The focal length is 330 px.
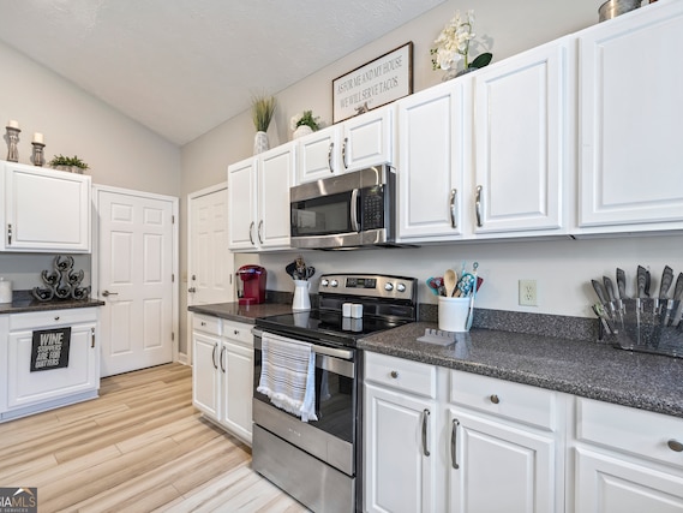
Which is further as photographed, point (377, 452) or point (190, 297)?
point (190, 297)

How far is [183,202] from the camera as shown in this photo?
168 inches

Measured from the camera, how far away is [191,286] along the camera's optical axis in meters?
4.05

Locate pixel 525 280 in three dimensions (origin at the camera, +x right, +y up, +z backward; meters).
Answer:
(0.92, -0.12, -1.63)

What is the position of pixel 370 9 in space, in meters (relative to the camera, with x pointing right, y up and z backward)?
(0.18, 1.56, -2.06)

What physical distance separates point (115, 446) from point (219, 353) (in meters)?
0.95

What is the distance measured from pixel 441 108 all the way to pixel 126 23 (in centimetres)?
269

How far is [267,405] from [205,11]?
2.69 metres

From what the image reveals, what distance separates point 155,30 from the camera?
261 cm

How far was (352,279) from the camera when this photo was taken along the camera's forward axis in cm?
220

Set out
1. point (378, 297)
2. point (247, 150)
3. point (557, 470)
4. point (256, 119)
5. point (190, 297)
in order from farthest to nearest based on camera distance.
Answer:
1. point (190, 297)
2. point (247, 150)
3. point (256, 119)
4. point (378, 297)
5. point (557, 470)

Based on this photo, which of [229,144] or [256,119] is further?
[229,144]

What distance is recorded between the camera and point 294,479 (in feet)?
5.82

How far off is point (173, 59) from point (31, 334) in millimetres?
2627

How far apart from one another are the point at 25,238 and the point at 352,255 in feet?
9.62

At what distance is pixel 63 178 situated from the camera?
10.2 feet

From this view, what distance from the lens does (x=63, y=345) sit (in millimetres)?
2884

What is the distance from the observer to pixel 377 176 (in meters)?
1.74

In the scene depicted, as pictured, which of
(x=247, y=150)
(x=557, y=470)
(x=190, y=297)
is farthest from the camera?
(x=190, y=297)

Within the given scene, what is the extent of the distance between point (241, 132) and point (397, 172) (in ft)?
7.43

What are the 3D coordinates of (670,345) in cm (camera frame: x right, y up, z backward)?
(124, -34, -122)

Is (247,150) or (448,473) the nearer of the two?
(448,473)

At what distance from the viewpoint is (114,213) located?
373cm
